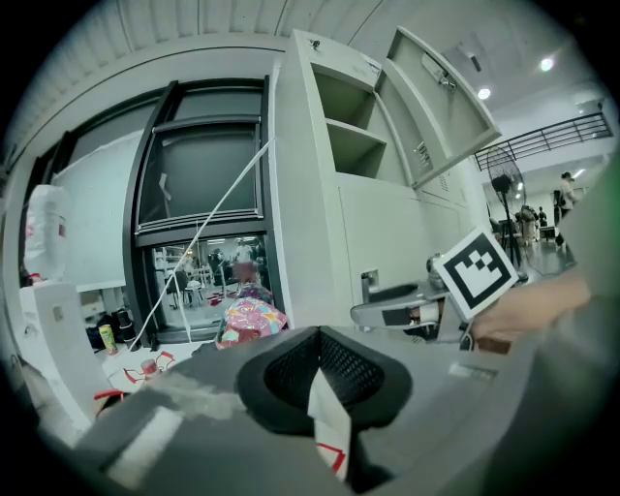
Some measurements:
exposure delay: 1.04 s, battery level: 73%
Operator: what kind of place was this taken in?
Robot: it's indoors, in a brightly lit room that looks like a workspace or lab.
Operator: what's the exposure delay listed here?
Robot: the exposure delay is 1.04 s.
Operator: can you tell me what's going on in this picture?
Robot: it's a fisheye view of a room with a tall pale cabinet whose upper door is open, dark-framed windows on the left, and someone's arm next to a black and white square marker on the right.
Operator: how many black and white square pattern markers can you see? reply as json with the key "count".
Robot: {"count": 1}
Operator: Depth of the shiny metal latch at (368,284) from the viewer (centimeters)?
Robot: Roughly 23.5 centimetres
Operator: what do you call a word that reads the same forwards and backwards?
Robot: it's called a palindrome.
